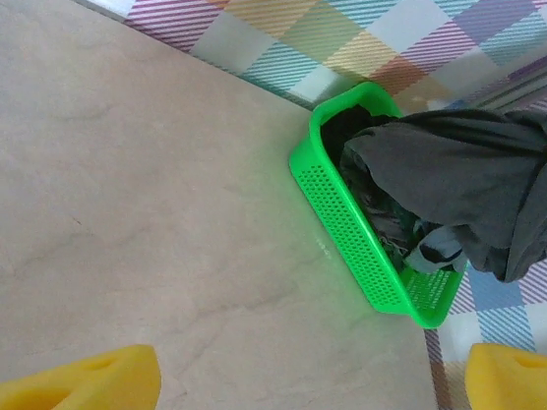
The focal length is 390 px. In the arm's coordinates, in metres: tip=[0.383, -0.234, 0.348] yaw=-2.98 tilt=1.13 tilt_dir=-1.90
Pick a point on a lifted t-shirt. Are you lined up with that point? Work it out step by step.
Lifted t-shirt: at (472, 178)
Where the gripper would land, going straight down: (16, 398)
Gap right in the image: about 0.323 m
Gap up in the image: about 0.225 m
Image right, in the arm's axes = (cos(yaw), sin(yaw)) = (cos(-2.98), sin(-2.98)) = (-0.987, -0.161)
Image up, in the arm's axes = (-sin(yaw), cos(yaw)) = (0.161, -0.987)
Move = gap right * image right + gap up * image up = 0.323 * (-0.987, -0.161) + 0.225 * (0.161, -0.987) = (-0.283, -0.274) m
Target = tip + move = (0.383, -0.234) + (-0.283, -0.274) = (0.100, -0.508) m
Distance to move = sqrt((-0.283)^2 + (-0.274)^2) = 0.394 m
Lined up (within 0.02 m)? 0.394 >= 0.02, so no
